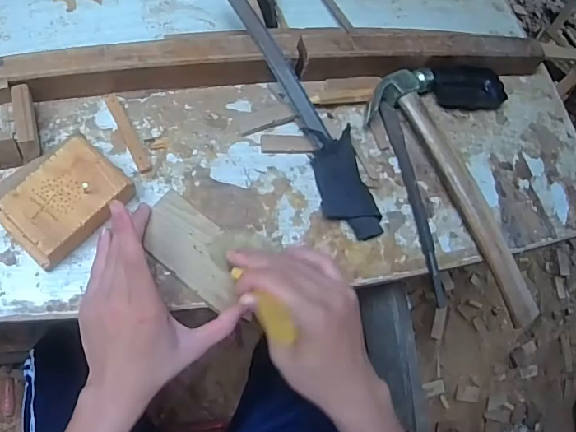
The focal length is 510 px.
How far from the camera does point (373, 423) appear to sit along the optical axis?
0.390 metres

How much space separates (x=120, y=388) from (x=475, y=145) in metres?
0.479

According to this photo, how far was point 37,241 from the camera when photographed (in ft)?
1.265

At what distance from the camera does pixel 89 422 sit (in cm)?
37.8

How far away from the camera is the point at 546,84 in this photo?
2.238ft

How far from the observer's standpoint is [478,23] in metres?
0.693

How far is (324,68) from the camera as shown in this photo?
1.839 feet

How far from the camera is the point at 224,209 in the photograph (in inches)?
18.88

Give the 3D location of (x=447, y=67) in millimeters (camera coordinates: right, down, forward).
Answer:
(210, -177, 601)

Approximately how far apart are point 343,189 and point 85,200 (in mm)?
244

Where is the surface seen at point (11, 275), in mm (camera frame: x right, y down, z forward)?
(-243, 58, 403)

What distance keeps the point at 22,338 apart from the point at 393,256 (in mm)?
953

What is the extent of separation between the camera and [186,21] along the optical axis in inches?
21.97

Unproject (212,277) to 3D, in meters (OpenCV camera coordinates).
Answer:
(-0.066, 0.054, 0.442)

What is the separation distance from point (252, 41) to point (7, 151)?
0.277m

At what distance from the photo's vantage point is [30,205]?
393 mm
